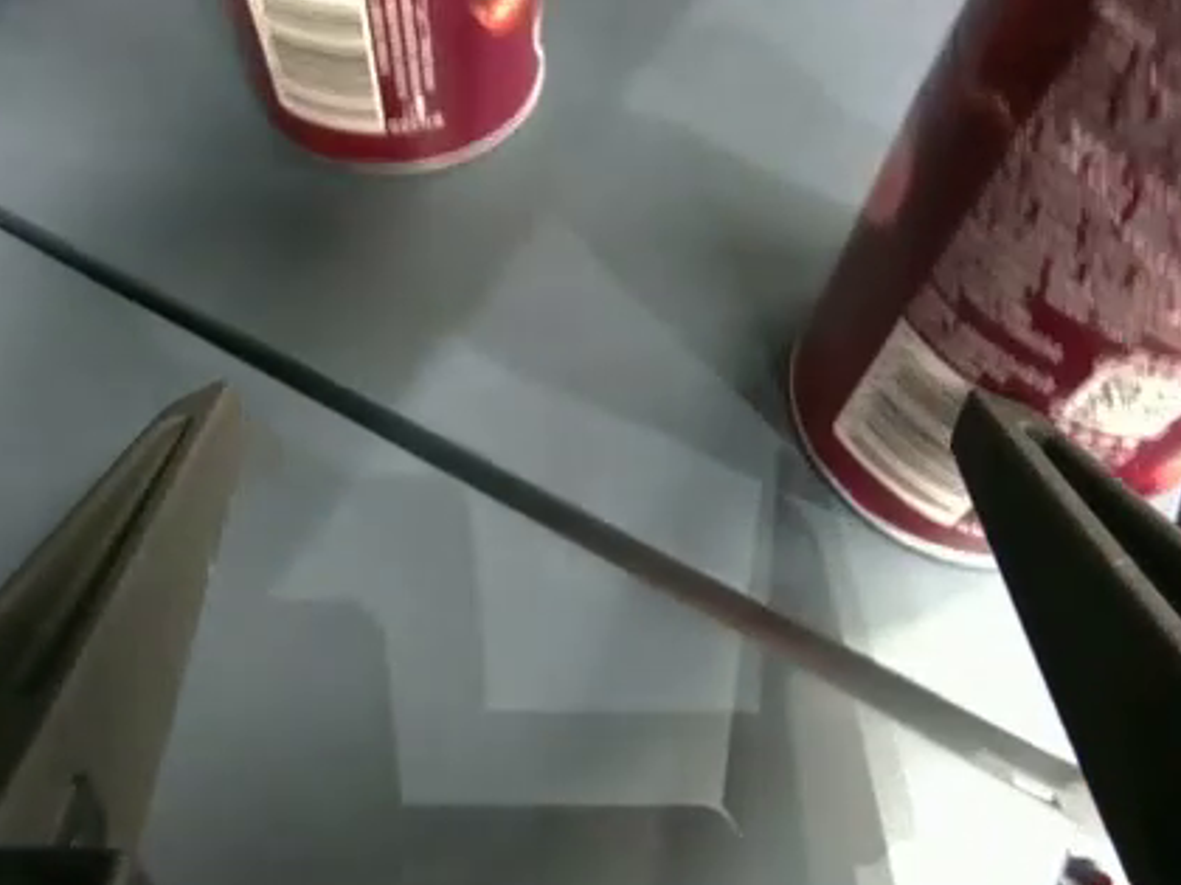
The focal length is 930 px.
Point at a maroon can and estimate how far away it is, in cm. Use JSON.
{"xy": [389, 23], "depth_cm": 17.4}
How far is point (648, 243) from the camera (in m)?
0.199
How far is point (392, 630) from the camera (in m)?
0.160
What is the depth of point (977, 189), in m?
0.115
